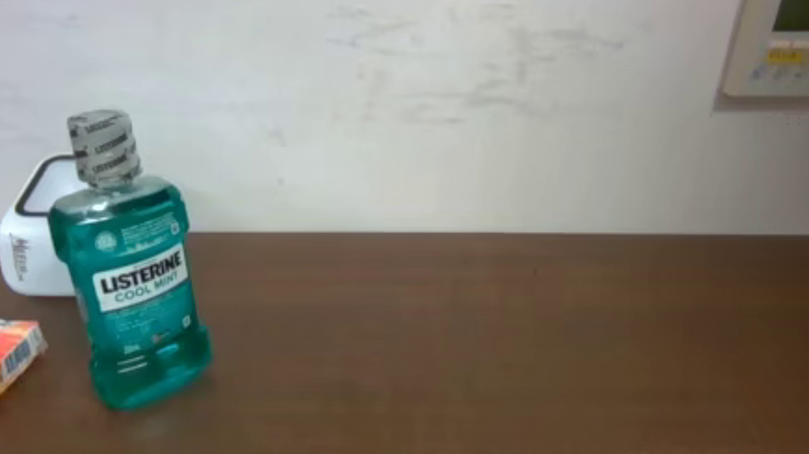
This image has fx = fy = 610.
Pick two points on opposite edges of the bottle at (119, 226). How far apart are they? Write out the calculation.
True size ≈ 17.4 cm
Edges: (87, 112), (167, 392)
Size in the image = sqrt((167 - 87)^2 + (392 - 112)^2) = 291 px
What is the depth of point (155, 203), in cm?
34.0
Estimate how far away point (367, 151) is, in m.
0.622
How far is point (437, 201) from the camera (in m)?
0.650
